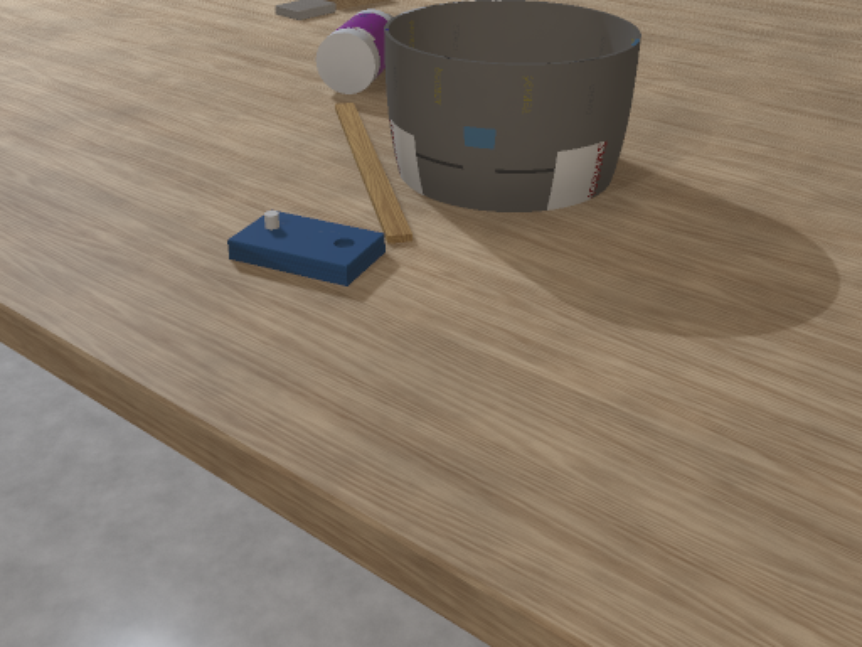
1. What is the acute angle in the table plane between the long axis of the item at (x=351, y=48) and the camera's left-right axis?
77°
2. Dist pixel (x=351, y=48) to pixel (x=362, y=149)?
15.3 cm
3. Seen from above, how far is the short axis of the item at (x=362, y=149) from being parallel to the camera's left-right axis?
12°
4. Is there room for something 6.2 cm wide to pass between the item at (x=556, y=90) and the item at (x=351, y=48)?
yes
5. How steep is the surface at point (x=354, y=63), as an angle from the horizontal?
90°
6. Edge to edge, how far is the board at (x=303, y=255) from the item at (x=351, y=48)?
27.7 cm
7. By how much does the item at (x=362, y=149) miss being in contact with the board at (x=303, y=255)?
1.1 cm
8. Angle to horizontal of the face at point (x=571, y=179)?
81°
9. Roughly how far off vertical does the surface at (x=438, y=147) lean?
6°
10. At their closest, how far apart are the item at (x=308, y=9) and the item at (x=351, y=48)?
16.3 cm
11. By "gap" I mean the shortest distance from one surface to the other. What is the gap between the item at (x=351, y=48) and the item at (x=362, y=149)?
3.6 cm
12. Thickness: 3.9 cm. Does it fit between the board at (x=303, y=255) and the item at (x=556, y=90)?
yes
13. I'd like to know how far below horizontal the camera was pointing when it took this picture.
31°
